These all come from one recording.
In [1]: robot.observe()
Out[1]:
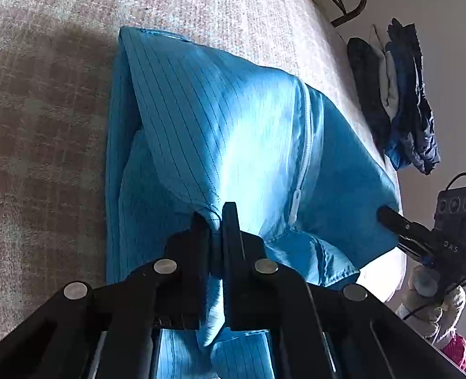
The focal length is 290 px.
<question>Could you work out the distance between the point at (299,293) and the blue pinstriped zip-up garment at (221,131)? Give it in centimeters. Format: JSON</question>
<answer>{"estimate_cm": 8.2}</answer>
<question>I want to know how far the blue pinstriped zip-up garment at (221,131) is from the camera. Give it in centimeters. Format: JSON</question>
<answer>{"estimate_cm": 13.0}</answer>
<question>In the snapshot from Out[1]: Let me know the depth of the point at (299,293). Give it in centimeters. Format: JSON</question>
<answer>{"estimate_cm": 7.1}</answer>
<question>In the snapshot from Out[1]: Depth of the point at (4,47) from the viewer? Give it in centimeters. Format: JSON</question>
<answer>{"estimate_cm": 13.5}</answer>
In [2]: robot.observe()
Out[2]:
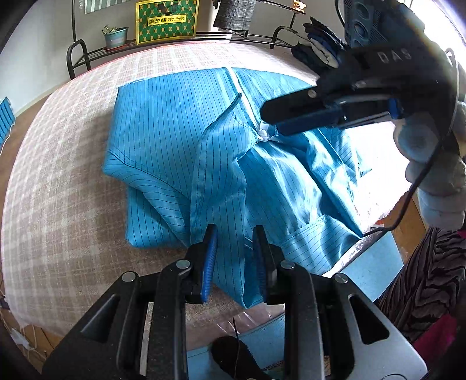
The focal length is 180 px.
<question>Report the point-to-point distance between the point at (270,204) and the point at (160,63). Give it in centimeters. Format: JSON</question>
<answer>{"estimate_cm": 42.6}</answer>
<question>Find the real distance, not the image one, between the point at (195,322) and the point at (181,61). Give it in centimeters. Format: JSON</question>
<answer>{"estimate_cm": 48.2}</answer>
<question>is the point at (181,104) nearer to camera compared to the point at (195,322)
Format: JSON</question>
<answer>{"estimate": false}</answer>
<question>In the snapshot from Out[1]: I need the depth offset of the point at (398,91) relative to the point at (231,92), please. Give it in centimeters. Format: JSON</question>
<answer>{"estimate_cm": 41.1}</answer>
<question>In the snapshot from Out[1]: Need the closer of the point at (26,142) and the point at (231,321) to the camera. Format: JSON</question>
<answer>{"estimate": "point at (231,321)"}</answer>
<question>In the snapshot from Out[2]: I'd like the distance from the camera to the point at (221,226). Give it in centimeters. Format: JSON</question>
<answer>{"estimate_cm": 12.7}</answer>
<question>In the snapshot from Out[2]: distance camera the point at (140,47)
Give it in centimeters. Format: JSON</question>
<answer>{"estimate_cm": 70.7}</answer>
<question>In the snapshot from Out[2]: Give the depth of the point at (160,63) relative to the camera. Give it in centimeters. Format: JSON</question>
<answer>{"estimate_cm": 33.9}</answer>
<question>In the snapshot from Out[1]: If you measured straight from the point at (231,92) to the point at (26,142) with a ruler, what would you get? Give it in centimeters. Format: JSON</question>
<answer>{"estimate_cm": 13.4}</answer>
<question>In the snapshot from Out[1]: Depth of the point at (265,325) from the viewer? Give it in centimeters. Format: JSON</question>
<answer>{"estimate_cm": 7.1}</answer>
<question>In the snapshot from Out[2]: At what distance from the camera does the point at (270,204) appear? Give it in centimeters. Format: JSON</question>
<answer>{"estimate_cm": 14.0}</answer>
